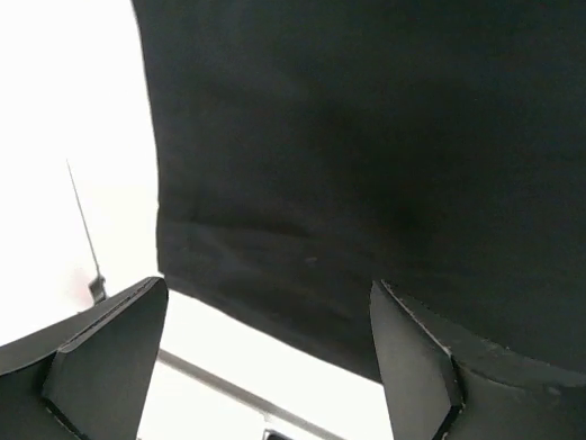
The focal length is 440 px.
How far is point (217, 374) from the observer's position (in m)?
0.373

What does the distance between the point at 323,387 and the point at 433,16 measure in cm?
25.0

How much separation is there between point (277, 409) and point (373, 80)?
292mm

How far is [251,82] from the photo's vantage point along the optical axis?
7.49 inches

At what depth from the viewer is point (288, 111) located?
0.189 m

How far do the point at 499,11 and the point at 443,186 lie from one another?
6.5 cm

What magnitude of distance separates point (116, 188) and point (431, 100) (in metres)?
0.199

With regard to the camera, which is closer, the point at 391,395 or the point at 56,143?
the point at 391,395

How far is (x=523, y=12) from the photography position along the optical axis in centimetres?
13.4

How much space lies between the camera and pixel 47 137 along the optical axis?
0.274m

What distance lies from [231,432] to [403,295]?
37.2 cm

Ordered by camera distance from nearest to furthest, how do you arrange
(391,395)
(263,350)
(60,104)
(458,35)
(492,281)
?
(391,395), (458,35), (492,281), (60,104), (263,350)

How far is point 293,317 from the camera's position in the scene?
26.3 cm

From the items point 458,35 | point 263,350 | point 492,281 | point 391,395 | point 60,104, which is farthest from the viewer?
point 263,350

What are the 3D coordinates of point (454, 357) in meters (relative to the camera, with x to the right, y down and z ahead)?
(0.030, 0.025, 0.080)

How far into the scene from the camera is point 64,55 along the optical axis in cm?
22.6

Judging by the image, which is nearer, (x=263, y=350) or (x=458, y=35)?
(x=458, y=35)

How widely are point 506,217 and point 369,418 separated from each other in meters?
0.197

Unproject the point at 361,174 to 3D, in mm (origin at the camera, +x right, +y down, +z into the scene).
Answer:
(29, -19, 191)

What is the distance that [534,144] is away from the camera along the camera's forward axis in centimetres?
15.4

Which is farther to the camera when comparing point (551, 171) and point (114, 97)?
point (114, 97)

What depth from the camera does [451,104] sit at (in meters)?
0.158

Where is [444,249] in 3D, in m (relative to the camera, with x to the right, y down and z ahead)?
(0.067, 0.013, 0.195)
